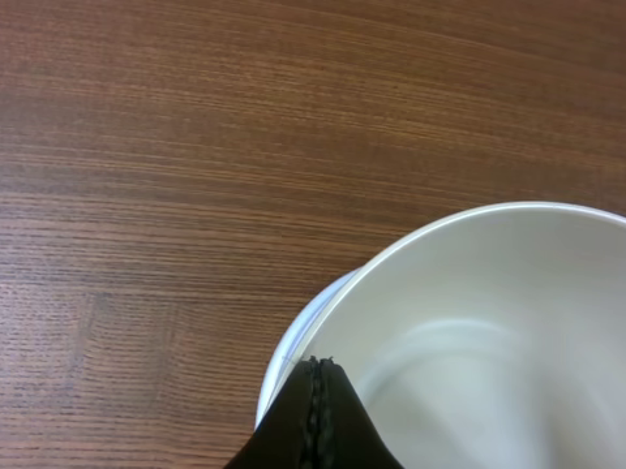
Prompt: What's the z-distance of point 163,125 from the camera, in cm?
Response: 22.4 cm

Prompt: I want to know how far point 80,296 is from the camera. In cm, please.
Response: 19.2 cm

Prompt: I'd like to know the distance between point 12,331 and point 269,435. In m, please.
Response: 0.174 m

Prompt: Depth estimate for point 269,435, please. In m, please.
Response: 0.063 m

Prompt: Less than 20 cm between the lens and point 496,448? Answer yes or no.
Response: yes

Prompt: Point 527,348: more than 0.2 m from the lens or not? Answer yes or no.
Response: no

